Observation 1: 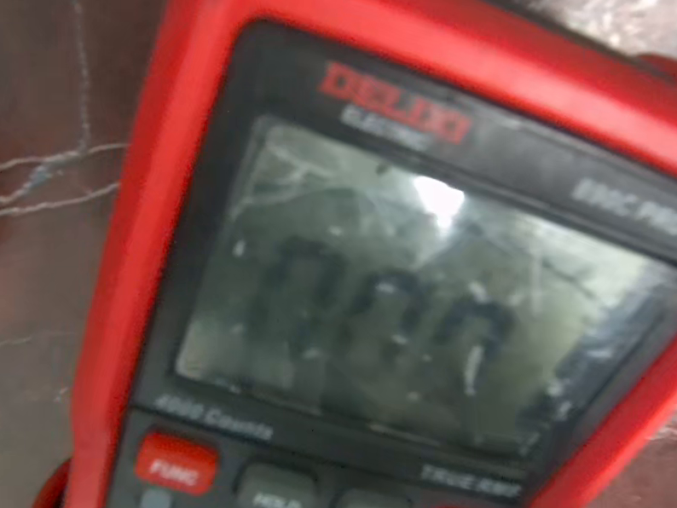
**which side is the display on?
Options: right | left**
right

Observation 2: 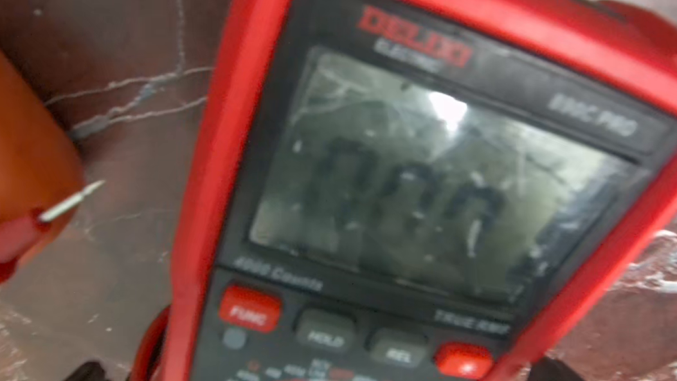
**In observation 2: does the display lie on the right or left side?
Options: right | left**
right

